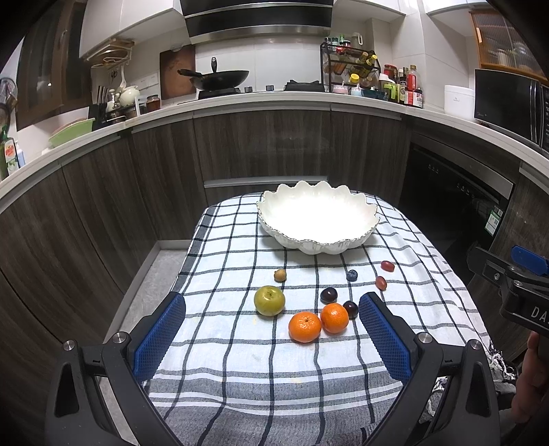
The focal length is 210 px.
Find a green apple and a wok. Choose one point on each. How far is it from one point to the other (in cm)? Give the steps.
Green apple: at (269, 301), depth ≈ 29.6 cm
Wok: at (214, 81), depth ≈ 82.4 cm
Offset in the image plane ≈ 90.8 cm
Depth offset = 82.4 − 29.6 = 52.8 cm
Total distance = √(offset in the image plane² + depth offset²) = √(90.8² + 52.8²) = 105.0 cm
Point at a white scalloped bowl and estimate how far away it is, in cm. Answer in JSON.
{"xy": [321, 217], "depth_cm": 54.8}
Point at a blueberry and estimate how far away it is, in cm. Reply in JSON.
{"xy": [351, 274], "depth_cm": 36.4}
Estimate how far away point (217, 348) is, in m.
0.27
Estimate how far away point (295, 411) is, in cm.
19.4
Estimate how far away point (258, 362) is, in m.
0.25
